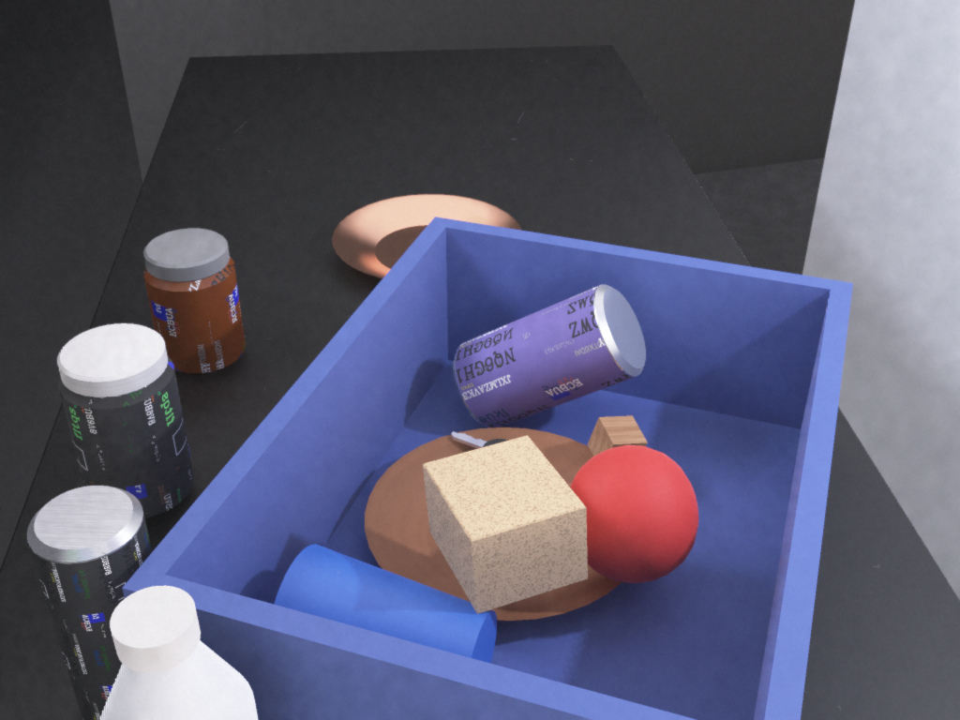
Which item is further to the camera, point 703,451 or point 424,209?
point 424,209

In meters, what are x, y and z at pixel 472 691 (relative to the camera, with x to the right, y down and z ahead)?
(-0.003, 0.138, 0.455)

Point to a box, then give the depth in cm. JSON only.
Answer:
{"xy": [505, 522], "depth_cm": 54.8}

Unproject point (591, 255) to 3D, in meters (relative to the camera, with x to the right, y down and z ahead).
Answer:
(0.078, -0.074, 0.771)

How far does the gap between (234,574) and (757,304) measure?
0.394m

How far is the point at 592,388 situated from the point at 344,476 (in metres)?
0.176

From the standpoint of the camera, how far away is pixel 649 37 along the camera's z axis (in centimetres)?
309.1

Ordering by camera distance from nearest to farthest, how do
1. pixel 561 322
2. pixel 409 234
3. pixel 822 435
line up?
pixel 822 435
pixel 561 322
pixel 409 234

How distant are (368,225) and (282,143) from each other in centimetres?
25.3

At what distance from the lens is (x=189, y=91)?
136.7 centimetres

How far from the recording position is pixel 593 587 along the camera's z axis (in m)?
0.637

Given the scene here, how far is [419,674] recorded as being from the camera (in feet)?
1.511

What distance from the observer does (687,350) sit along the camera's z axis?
786 millimetres

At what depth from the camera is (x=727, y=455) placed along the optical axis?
0.765 m

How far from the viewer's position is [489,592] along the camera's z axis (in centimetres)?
55.7

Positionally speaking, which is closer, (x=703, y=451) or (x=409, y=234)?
(x=703, y=451)

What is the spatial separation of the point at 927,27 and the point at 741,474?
2.788 feet

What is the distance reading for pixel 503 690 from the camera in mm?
451
